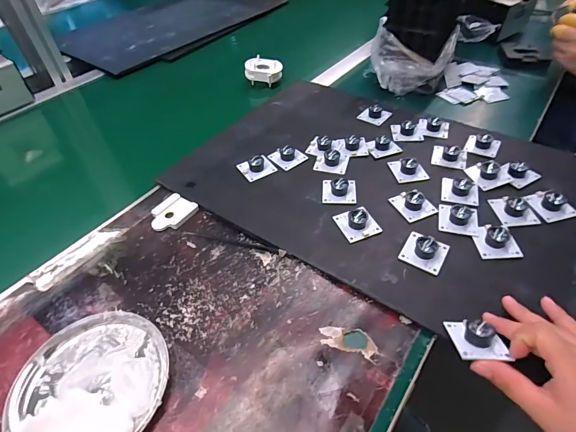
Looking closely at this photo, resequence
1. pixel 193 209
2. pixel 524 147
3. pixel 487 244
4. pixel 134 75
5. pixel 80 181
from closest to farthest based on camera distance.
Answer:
pixel 487 244 → pixel 193 209 → pixel 524 147 → pixel 134 75 → pixel 80 181

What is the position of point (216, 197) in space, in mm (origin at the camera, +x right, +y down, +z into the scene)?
(-92, -24, 453)

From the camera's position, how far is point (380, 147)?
50.9cm

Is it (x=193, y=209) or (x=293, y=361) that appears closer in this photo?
(x=293, y=361)

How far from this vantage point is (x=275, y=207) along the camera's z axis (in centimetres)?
43.5

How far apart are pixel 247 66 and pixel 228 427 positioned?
600 millimetres

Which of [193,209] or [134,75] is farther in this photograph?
[134,75]

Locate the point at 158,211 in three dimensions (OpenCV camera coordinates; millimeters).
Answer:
(-163, -6, 445)

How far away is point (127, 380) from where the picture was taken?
306 millimetres

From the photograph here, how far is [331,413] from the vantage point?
0.286 meters

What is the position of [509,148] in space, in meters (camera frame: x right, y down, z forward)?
(0.315, -0.096, 0.501)

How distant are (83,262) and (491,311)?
1.411ft

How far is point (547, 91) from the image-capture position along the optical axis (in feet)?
2.225

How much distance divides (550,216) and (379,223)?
197 mm

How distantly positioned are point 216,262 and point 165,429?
166 millimetres

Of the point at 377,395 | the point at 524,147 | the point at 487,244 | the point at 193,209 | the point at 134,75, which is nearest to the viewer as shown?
the point at 377,395

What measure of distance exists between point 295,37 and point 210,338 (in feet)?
2.635

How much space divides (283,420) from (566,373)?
212mm

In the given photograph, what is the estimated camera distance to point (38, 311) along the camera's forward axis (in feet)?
1.175

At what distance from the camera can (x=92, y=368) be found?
0.318m

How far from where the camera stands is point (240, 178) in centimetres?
48.0

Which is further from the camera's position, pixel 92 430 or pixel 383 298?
pixel 383 298

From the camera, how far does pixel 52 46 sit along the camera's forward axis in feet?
2.294
